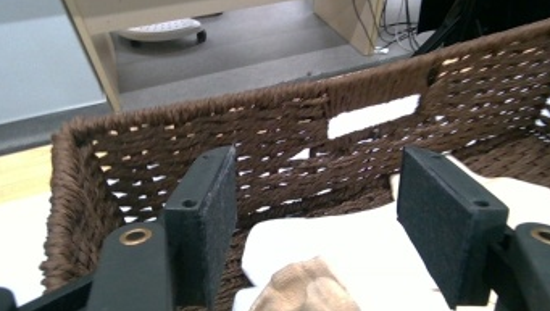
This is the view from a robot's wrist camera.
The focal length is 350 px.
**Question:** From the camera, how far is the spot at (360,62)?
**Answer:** 5.3 ft

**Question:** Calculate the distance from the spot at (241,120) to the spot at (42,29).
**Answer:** 4.1 ft

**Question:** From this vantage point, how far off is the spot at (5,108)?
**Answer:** 4.1 ft

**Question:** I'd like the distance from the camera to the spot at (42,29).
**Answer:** 3.7 ft

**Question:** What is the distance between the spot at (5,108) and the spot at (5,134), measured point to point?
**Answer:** 0.3 ft

